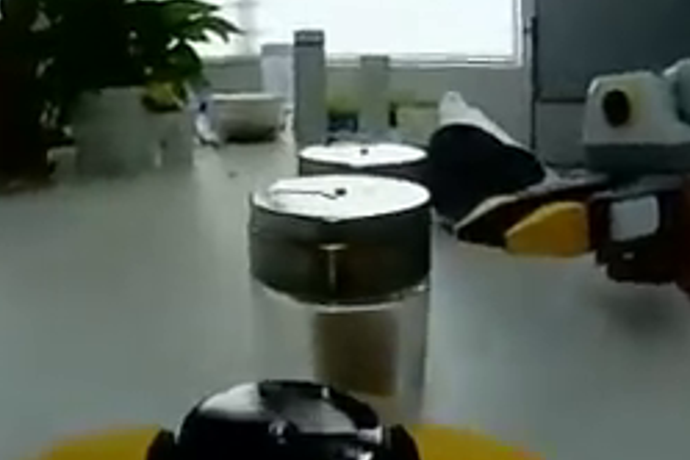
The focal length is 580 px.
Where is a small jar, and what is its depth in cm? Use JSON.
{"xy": [339, 242], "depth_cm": 15.2}
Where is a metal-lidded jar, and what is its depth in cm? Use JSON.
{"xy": [284, 455], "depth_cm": 10.4}
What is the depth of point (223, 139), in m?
1.215
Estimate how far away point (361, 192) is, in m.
0.175
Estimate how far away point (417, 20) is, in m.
2.355
